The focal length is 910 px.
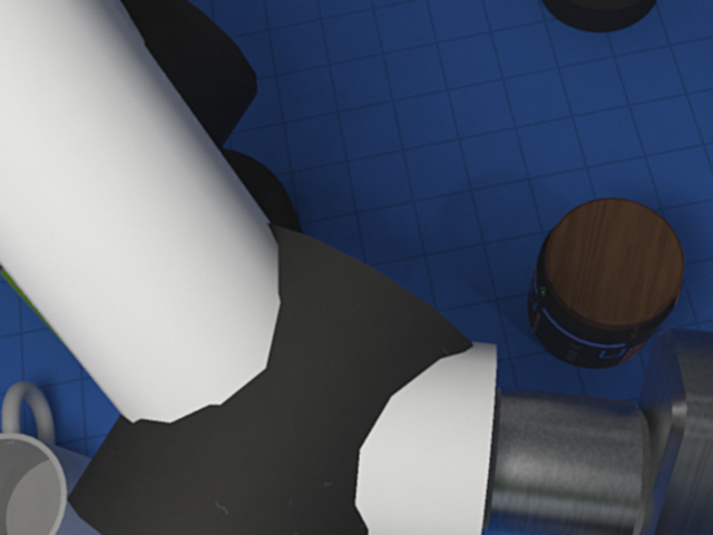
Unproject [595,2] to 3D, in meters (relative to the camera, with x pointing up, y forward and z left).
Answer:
(0.176, 0.603, -0.159)

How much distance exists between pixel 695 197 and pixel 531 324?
0.140m

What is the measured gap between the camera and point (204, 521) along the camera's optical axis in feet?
0.851

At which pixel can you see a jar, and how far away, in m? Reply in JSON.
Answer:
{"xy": [604, 282], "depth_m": 0.475}

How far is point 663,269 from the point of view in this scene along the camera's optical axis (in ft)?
1.556

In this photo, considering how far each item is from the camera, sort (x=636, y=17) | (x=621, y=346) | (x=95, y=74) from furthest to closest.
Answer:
1. (x=636, y=17)
2. (x=621, y=346)
3. (x=95, y=74)

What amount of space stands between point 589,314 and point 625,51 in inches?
9.55

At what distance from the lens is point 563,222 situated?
48.8 cm

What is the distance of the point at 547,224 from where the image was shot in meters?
0.591

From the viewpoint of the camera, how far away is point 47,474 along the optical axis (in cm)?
56.5

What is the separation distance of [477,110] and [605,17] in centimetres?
10.5

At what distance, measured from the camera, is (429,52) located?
25.26 inches

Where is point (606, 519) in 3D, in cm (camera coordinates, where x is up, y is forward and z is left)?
(-7.8, 28.1, -7.8)

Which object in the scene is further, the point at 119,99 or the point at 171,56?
the point at 171,56

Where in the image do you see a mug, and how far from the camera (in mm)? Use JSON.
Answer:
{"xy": [36, 472], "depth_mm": 566}

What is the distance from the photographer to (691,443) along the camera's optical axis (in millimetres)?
259

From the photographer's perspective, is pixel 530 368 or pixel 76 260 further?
pixel 530 368

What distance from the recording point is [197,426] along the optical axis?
0.269 meters

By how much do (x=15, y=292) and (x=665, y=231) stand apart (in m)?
0.418
